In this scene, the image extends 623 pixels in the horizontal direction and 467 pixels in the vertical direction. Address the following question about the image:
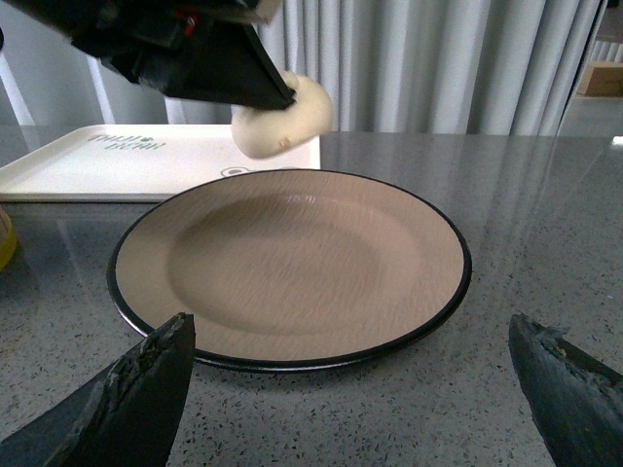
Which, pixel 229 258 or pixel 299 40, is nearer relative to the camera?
pixel 229 258

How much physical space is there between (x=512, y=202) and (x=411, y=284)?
0.826ft

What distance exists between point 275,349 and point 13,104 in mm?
749

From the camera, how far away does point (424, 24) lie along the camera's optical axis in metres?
0.583

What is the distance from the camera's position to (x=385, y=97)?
0.633 m

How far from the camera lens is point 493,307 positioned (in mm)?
266

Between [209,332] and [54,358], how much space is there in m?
0.108

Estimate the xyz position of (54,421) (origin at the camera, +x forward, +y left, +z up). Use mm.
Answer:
(64, 43, -31)

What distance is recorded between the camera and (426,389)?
8.12 inches

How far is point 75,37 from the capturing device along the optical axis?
0.165m

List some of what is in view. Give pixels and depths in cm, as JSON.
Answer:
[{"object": "bun", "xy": [287, 116], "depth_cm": 24.5}, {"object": "plate", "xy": [293, 264], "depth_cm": 28.4}]

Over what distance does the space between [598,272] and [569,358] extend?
0.283 meters

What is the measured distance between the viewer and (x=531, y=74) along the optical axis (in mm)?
595

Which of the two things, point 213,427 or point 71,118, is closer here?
point 213,427

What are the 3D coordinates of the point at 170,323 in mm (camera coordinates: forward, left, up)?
(92, 33, -20)

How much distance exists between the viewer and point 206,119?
2.163 feet

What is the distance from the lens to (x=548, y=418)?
0.084 meters

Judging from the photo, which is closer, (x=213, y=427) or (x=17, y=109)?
(x=213, y=427)
